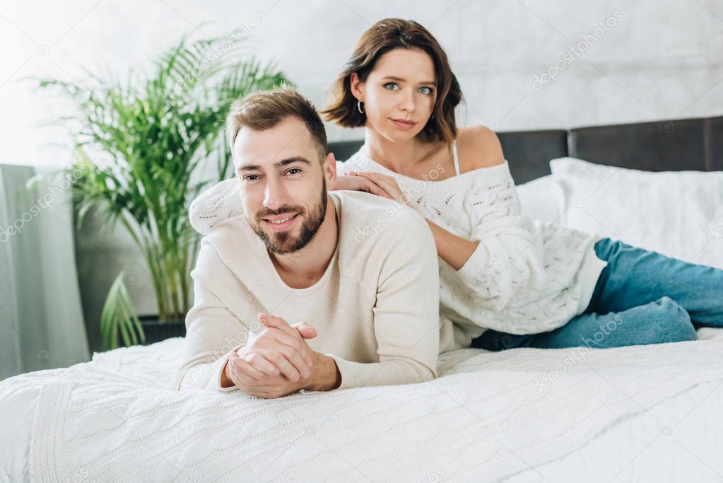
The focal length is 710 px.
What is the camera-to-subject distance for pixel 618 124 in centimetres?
265

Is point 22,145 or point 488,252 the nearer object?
point 488,252

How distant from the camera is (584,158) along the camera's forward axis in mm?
2652

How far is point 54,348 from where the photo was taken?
2.80m

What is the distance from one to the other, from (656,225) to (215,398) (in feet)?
5.06

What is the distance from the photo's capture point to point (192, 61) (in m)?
2.78

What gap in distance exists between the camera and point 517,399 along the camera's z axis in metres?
1.11

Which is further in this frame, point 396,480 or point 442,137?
point 442,137

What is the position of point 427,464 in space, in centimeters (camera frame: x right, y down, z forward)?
(10, 32, 103)

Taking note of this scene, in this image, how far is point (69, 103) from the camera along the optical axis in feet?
9.23

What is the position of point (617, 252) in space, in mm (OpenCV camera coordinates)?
(668, 28, 1853)

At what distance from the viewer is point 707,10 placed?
8.77 ft

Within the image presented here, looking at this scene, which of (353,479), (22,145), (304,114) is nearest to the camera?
(353,479)

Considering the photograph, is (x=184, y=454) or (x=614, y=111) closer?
(x=184, y=454)

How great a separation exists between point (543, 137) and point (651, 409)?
1769mm

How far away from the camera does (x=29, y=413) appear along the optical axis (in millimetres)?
1112

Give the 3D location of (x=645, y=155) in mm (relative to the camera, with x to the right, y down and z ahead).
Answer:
(1045, -317, 2609)

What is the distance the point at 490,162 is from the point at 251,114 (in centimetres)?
69

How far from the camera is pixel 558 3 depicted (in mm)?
2771

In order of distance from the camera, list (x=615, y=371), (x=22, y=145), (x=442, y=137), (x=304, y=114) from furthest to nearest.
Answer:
1. (x=22, y=145)
2. (x=442, y=137)
3. (x=304, y=114)
4. (x=615, y=371)

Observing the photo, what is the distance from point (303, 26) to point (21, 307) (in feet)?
5.12

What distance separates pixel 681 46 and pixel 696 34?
0.07m

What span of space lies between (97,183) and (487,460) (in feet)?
6.84
